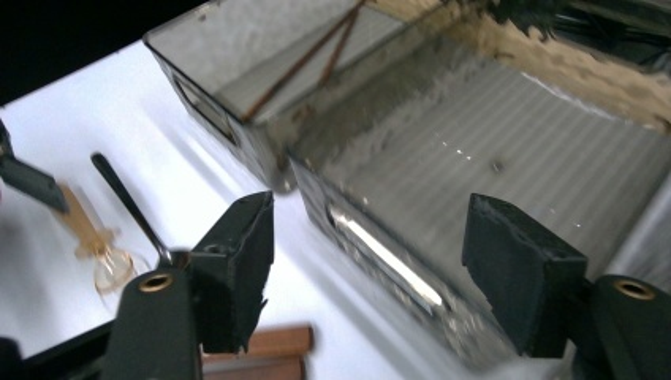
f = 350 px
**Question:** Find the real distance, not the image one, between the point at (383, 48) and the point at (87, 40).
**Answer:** 16.1 in

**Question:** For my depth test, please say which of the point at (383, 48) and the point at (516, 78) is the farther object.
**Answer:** The point at (516, 78)

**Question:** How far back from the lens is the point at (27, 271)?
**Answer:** 9.9 in

